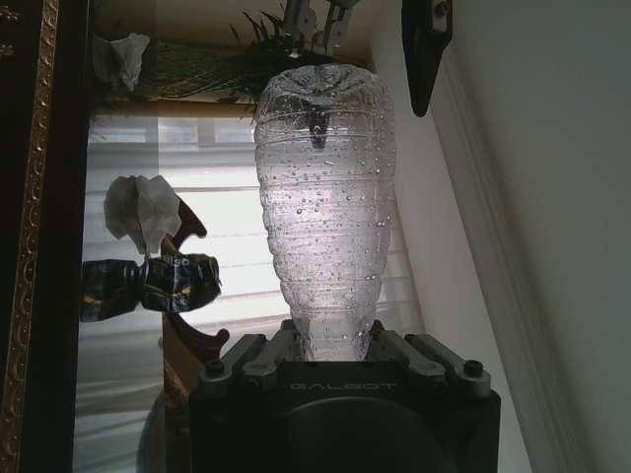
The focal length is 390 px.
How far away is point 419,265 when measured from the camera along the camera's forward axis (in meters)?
2.584

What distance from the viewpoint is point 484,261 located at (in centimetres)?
197.1

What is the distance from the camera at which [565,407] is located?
1.743 meters

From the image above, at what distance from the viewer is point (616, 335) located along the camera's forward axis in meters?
1.520

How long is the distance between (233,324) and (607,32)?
2.317 m

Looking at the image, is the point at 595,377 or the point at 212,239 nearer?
the point at 595,377

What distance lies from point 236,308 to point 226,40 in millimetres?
2026

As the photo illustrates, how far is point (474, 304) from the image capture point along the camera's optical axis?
1.993 metres

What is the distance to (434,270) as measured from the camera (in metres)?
2.385

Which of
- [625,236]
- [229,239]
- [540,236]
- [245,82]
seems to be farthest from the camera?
[229,239]

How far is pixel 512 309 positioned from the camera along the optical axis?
6.254 feet

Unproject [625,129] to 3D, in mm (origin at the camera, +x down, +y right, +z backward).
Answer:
(-409, 1174, -1421)

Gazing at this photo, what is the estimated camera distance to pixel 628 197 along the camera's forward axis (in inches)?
56.35

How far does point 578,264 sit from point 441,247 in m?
0.735

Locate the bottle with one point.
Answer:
(325, 197)

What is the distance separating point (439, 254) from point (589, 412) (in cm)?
103.1

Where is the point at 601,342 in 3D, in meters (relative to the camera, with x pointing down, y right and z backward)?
(0.433, 1.211, -1.584)

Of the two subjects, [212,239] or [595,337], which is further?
[212,239]
